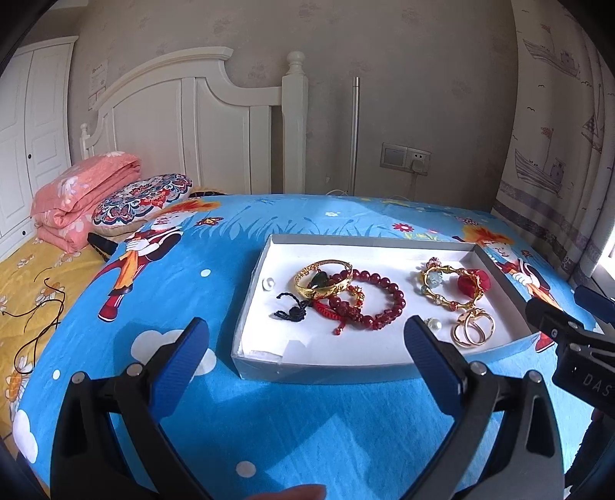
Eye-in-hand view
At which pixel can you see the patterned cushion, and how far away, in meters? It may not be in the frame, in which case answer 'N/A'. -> [142, 200], 0.538 m
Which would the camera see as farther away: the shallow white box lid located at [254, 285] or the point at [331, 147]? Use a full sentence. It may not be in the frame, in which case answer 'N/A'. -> Between the point at [331, 147] and the shallow white box lid located at [254, 285], the one that lies farther from the camera is the point at [331, 147].
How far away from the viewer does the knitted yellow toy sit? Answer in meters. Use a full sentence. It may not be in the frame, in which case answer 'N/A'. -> N/A
